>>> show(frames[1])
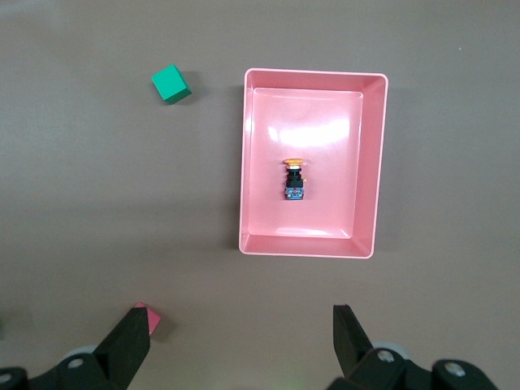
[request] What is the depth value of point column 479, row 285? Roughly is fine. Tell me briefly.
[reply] 26 inches, roughly.
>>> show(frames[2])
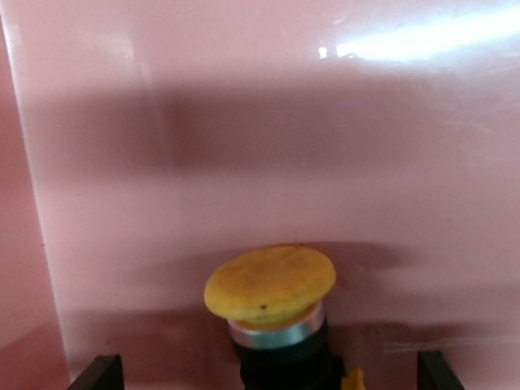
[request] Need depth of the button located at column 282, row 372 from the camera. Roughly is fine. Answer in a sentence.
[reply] The camera is 6 inches from the button located at column 282, row 372.
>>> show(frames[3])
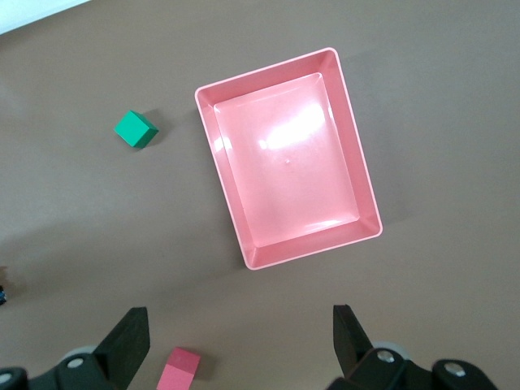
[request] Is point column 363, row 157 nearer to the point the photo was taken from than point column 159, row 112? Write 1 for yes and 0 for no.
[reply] 1
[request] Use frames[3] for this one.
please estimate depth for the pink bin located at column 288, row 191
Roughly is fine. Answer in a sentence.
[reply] I'd estimate 24 inches.
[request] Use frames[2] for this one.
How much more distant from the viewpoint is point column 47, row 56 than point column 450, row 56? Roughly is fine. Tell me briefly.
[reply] Roughly 1 inch farther from the camera.
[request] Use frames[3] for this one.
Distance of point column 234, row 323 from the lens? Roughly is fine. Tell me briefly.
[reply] Roughly 26 inches.
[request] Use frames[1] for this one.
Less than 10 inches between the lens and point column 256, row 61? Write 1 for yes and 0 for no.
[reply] 0
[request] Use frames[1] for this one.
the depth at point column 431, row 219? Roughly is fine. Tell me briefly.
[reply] Depth: 25 inches.
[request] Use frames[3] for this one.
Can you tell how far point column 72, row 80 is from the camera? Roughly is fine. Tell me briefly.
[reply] Approximately 24 inches.
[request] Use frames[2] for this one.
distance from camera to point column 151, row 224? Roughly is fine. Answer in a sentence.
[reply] The camera is 7 inches from point column 151, row 224.
